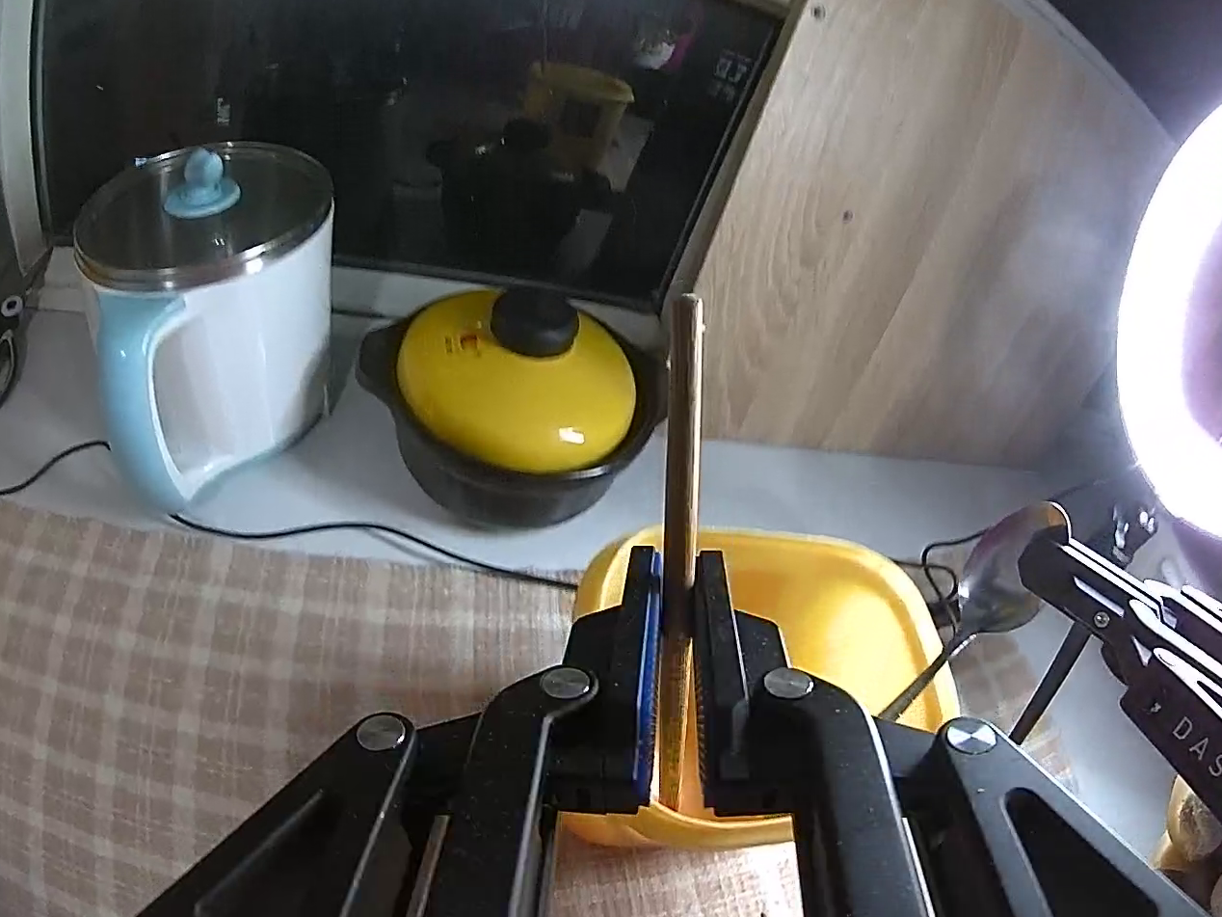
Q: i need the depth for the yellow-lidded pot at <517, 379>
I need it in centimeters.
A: I'd say 30.5 centimeters.
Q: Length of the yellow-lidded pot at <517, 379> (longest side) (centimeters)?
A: Around 14.1 centimeters, longest side.
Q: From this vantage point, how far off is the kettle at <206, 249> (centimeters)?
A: Depth: 21.3 centimeters.
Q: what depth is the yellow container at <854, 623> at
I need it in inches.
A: Depth: 9.6 inches.
